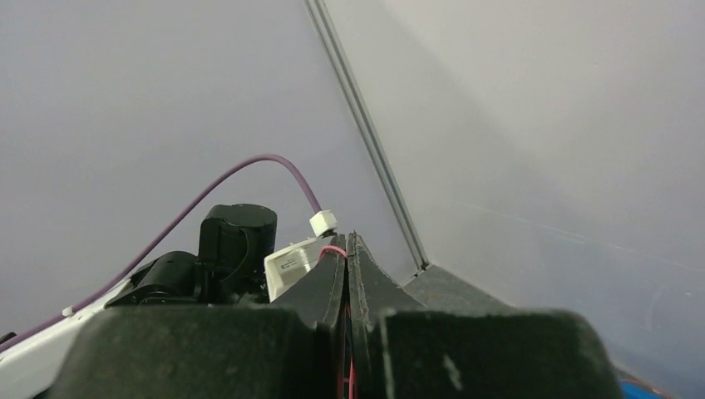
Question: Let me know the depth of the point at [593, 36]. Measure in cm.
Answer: 35.7

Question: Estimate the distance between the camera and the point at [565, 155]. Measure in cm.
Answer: 45.3

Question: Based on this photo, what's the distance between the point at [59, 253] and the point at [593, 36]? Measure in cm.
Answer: 89.7

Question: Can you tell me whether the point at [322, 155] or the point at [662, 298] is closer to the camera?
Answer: point at [662, 298]

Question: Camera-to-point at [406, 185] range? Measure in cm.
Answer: 88.5

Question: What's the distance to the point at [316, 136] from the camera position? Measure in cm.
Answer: 83.6

